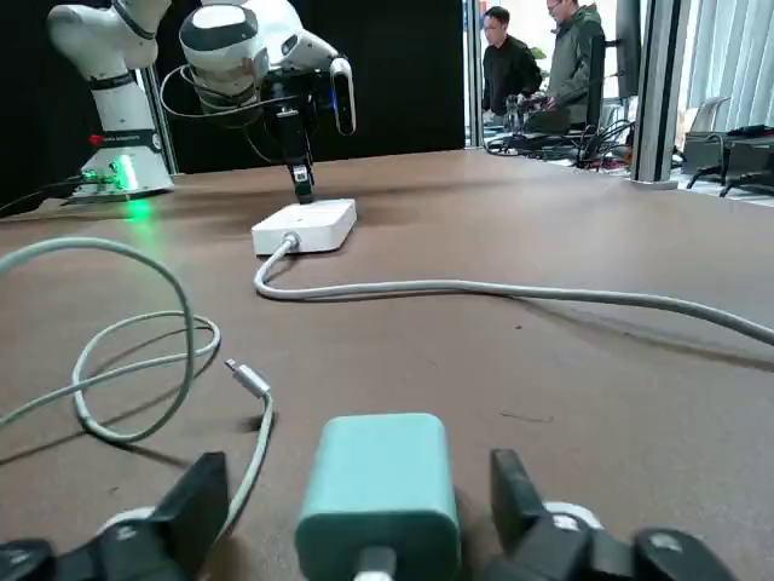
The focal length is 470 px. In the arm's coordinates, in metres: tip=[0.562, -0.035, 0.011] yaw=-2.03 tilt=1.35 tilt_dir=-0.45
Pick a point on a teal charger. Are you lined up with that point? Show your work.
Teal charger: pixel (376, 476)
Going straight down, the gripper lands at: (362, 456)
Error right in the picture ~ 0.007 m
Error up in the picture ~ -0.025 m
Picture right, in the arm's axes = (cos(yaw), sin(yaw)) = (cos(-2.03), sin(-2.03)) = (-0.443, -0.896)
Picture up, in the arm's axes = (-sin(yaw), cos(yaw)) = (0.896, -0.443)
Move = error right * picture right + error up * picture up = 0.007 * (-0.443, -0.896) + (-0.025) * (0.896, -0.443) = (-0.026, 0.005) m
New position = tip + move = (0.562, -0.035) + (-0.026, 0.005) = (0.536, -0.030) m
Distance to move = sqrt((-0.026)**2 + 0.005**2) = 0.026 m
Lined up (within 0.02 m)? 0.026 >= 0.02, so no
